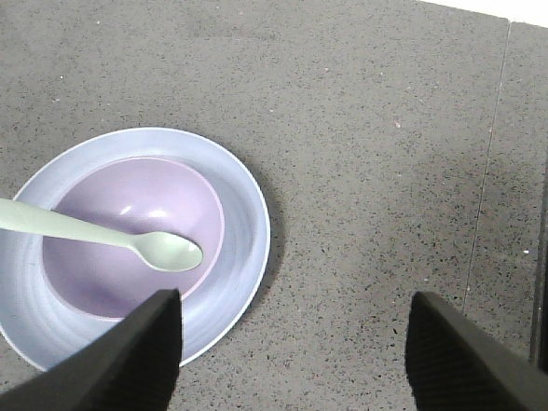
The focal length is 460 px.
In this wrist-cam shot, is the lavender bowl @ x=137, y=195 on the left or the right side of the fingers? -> Left, that's it.
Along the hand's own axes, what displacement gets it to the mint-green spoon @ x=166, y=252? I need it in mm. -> It's 104 mm left, 98 mm down and 238 mm forward.
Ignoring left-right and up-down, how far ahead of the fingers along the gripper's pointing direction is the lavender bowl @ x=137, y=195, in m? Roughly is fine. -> About 0.28 m.
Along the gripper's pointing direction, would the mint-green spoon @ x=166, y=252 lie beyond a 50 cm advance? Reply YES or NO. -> NO
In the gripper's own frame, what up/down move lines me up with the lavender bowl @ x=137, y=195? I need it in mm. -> The gripper's vertical error to the lavender bowl @ x=137, y=195, expressed in its own frame, is 62 mm down.
